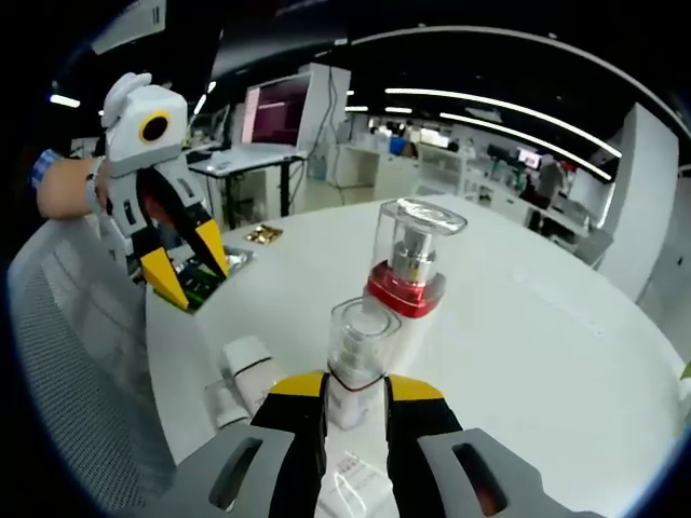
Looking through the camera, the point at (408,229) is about 0.104 m away.
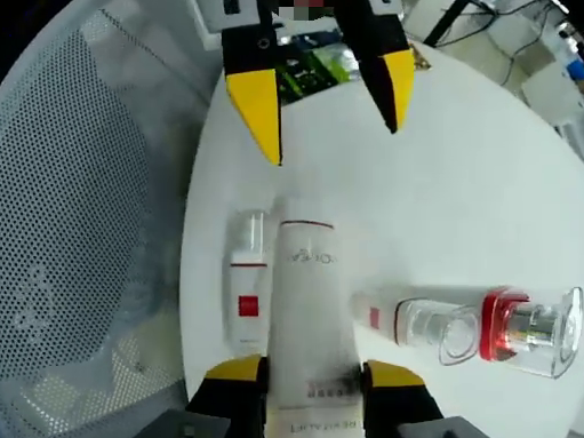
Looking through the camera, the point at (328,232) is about 0.142 m away.
